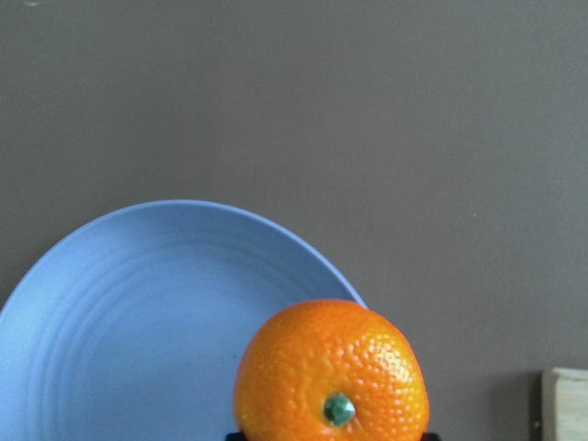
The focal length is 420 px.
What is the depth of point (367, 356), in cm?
12.7
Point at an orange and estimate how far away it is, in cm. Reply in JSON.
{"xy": [329, 372], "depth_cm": 12.4}
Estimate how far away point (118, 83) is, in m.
0.26
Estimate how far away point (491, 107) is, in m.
0.23
